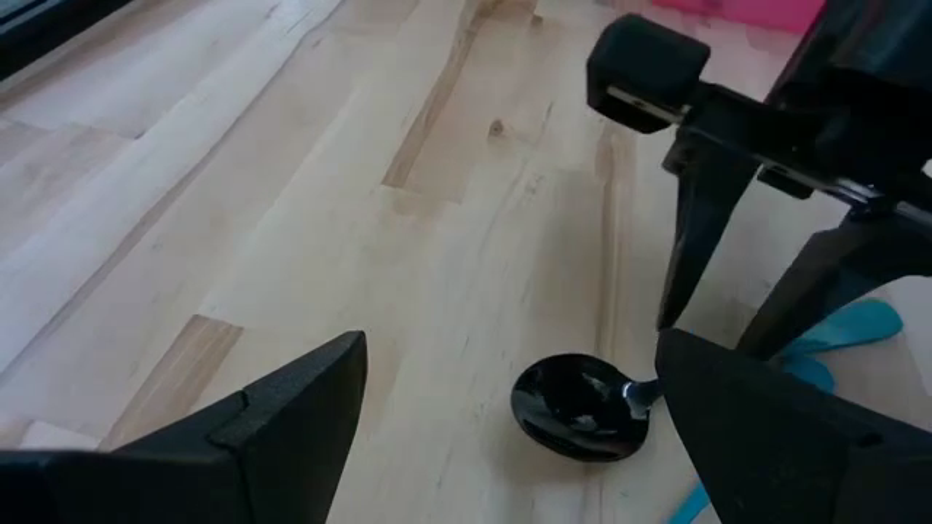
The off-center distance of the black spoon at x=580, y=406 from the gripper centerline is 0.027m right.
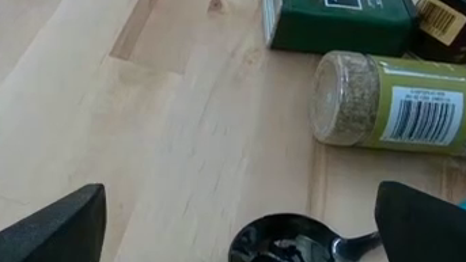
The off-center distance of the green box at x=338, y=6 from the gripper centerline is 0.065m right.
